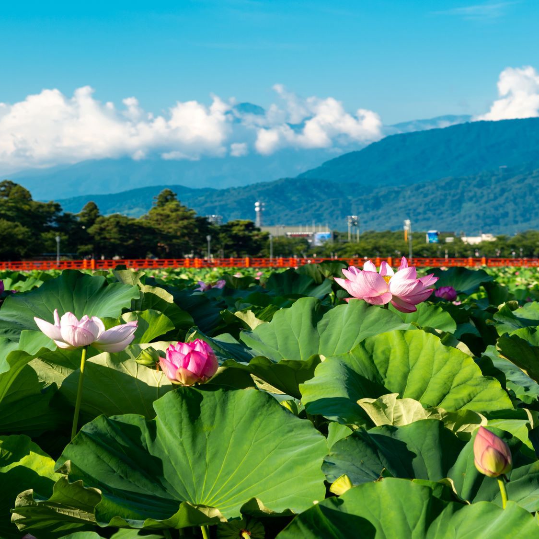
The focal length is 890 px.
Which is physically bigger? the green lotus leaf at (198, 460) or the pink lotus flower at (387, 285) the green lotus leaf
Given the green lotus leaf at (198, 460) and the pink lotus flower at (387, 285), return the one farther from the camera. the pink lotus flower
Quick one: is the magenta lotus bud at (189, 362) under 0.5 ft wide? Yes or no? yes
Find the depth of the lotus stem at (78, 393). [feet] A rough figure will do. 6 ft
Estimate depth: the magenta lotus bud at (189, 362). [feet] A rough figure will do. 6 ft
